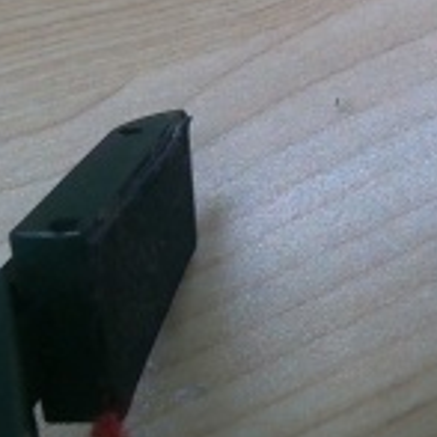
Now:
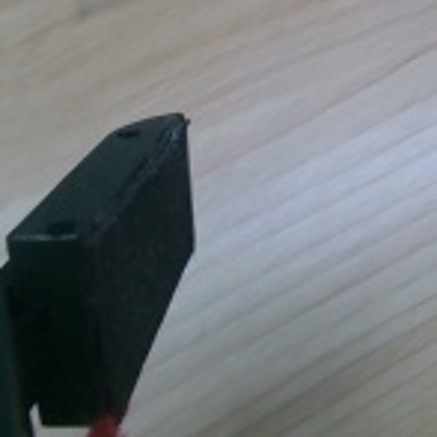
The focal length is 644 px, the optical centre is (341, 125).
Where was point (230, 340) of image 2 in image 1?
[421, 268]
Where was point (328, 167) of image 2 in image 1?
out of view
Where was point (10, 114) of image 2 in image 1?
out of view
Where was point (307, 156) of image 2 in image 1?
out of view
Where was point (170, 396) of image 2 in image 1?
[343, 336]
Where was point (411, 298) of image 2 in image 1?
out of view
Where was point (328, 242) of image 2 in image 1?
out of view
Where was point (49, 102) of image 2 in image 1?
out of view
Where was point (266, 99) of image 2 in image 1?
out of view
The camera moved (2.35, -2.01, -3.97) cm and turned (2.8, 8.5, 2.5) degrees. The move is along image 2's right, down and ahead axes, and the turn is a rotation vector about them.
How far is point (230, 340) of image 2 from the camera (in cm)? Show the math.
Match in image 1: (421, 268)
Lens distortion: small
With the camera's turn undone = (421, 268) rotated by (-2.8, -8.5, -2.5) degrees = (332, 299)
Shift in x = 332 - 230 = 102 px
Pixels from centre = 332 - 341 = -9 px
Depth = (focal length · move right - pixels from centre · move ahead) / shift = (644 · 2.35 - (-9) · (-3.97)) / 102 = (1513.4 - 35.73) / 102 = 1477.67 / 102 = 14.5 cm
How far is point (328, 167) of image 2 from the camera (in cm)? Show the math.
Match in image 1: out of view, so can't triangulate
Estimated depth ≈ 16.8 cm
